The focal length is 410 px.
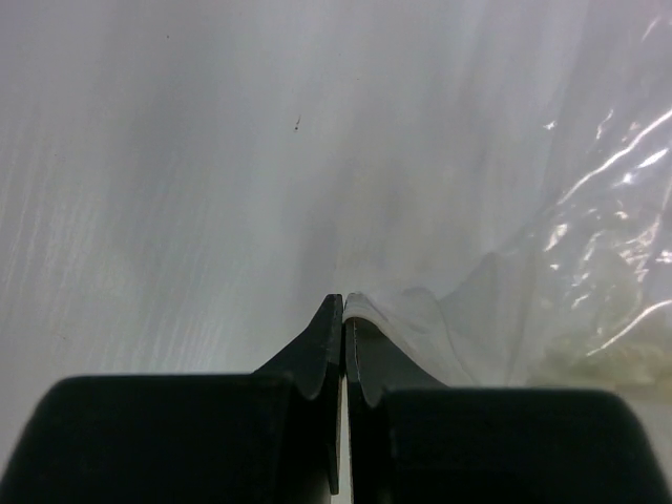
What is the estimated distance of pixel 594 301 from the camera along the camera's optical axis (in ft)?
0.729

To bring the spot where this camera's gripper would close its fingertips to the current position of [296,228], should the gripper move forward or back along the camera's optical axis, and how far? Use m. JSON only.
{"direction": "forward", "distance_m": 0.037}

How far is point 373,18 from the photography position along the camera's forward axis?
0.187m

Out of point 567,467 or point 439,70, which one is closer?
point 567,467

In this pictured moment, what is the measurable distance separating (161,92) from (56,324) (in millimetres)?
99

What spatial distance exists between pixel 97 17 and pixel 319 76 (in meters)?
0.087

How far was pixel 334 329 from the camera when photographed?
0.111 m

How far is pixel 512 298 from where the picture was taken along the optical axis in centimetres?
21.4

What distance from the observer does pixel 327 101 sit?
0.184 m

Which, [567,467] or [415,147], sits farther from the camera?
[415,147]

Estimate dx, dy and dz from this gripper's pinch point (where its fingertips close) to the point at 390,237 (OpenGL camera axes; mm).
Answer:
(23, 27, -56)

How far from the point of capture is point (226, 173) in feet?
0.565

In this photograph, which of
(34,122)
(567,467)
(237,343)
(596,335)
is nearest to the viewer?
(567,467)

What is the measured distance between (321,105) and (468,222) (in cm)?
9.7

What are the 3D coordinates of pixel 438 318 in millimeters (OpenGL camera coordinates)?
(49, -33, -208)

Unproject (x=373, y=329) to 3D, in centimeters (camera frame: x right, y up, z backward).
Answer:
(0.9, -2.1, -11.3)

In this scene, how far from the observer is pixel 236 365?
0.185 meters

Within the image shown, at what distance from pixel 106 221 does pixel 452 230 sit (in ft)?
0.525

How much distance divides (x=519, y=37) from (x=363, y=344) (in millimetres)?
204

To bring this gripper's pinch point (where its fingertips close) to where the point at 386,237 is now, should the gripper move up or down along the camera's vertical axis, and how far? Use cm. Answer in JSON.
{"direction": "up", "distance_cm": 2.7}

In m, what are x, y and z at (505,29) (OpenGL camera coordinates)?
(0.087, 0.118, -0.215)

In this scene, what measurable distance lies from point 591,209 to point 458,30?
0.384 ft

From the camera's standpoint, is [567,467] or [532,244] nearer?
[567,467]

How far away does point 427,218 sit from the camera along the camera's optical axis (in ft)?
0.696

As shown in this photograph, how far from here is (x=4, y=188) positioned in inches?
5.71

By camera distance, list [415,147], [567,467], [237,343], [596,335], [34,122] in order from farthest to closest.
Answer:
[596,335] → [415,147] → [237,343] → [34,122] → [567,467]

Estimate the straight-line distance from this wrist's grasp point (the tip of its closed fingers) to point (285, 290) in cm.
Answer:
4.8
